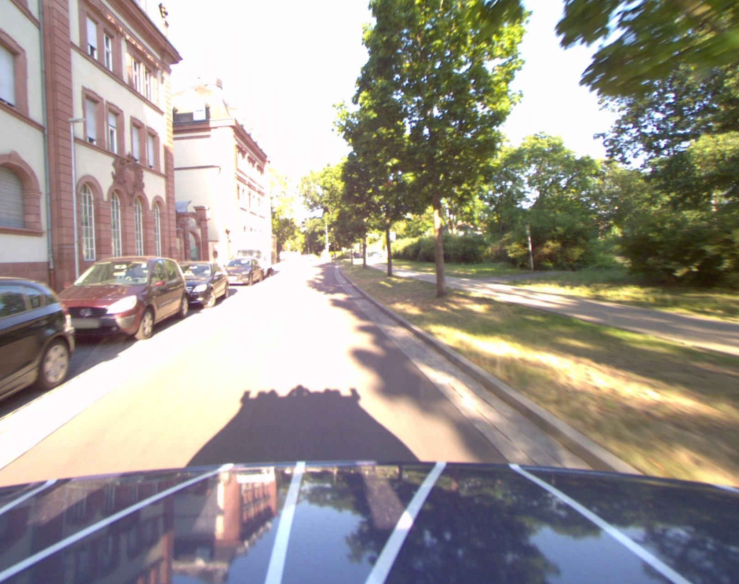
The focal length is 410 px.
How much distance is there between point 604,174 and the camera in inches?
3071

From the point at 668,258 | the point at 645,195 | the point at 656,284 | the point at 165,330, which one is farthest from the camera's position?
the point at 645,195

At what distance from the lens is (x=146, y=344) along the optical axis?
7.47 meters

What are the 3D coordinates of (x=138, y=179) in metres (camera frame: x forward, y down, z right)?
(20.60, -6.18, -12.74)

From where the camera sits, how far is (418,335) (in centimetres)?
814

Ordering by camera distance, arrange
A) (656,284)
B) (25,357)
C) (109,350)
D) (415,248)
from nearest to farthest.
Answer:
(25,357) → (109,350) → (656,284) → (415,248)

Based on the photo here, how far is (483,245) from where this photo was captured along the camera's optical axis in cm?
2769

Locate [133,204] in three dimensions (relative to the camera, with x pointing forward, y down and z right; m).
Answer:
(20.09, -4.64, -12.67)

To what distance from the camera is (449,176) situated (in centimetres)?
995

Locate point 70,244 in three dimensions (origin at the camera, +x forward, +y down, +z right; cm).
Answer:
(1498, -189, -1215)

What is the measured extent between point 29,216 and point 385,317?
1349 centimetres

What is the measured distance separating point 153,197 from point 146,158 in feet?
7.56

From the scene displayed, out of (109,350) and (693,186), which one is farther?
(693,186)

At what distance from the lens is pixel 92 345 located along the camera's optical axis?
6.55m

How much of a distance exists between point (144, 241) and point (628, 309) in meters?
22.1

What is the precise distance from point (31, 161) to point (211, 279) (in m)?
8.49

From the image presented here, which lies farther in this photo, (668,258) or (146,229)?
(146,229)

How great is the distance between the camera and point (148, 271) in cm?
810

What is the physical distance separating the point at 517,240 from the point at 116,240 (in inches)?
757

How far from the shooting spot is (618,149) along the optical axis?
4909cm

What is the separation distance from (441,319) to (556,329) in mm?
2188

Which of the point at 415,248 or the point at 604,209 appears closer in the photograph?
the point at 415,248

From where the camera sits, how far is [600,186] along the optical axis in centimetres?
7360
